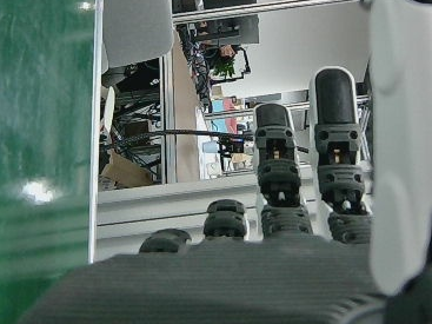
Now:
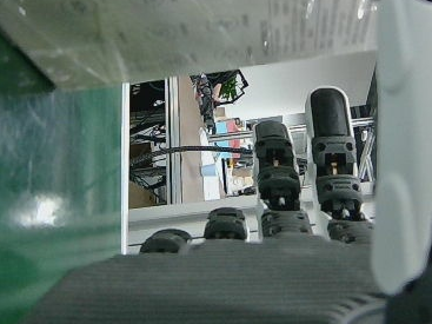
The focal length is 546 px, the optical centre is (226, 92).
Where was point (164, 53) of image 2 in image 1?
moved
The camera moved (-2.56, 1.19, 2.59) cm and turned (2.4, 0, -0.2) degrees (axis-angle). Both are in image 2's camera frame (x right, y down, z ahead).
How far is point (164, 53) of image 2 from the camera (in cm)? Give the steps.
Same point in image 1: it moved, so can't triangulate
Depth by eye ≈ 18.7 cm
